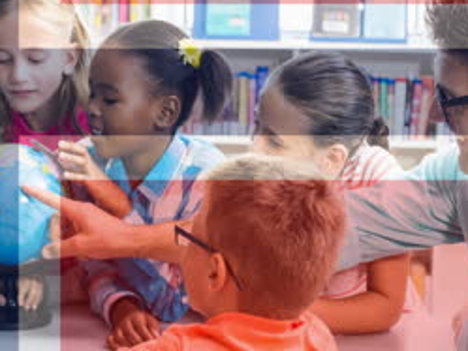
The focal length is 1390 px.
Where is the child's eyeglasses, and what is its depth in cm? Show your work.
Location: (205, 246)
Opposite edges: (173, 228), (243, 286)
Span in the image = sqrt((243 - 173)^2 + (286 - 228)^2) = 91 px
Actual span: about 12.9 cm
Depth = focal length * actual span / span in the image = 1390 * 12.9 / 91 = 197.0 cm
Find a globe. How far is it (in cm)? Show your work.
Location: (15, 203)
Opposite edges: (10, 265), (21, 145)
Span in the image = sqrt((21 - 10)^2 + (265 - 145)^2) = 121 px
Actual span: about 17.7 cm
Depth = focal length * actual span / span in the image = 1390 * 17.7 / 121 = 203.3 cm
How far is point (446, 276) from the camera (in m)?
2.120
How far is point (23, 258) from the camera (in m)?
2.049
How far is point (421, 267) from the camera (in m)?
2.167
